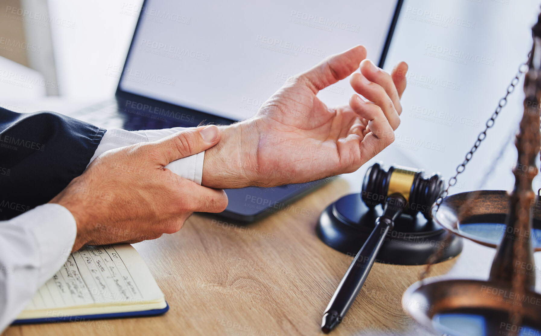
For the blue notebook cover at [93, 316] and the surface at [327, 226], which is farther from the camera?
The surface at [327, 226] is further.

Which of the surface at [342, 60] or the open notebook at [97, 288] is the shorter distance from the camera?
Should be the open notebook at [97, 288].

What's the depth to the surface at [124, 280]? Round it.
The surface at [124, 280] sits about 46 cm away.

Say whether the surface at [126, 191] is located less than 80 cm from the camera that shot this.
Yes.

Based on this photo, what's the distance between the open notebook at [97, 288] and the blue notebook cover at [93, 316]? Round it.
Around 3 cm.

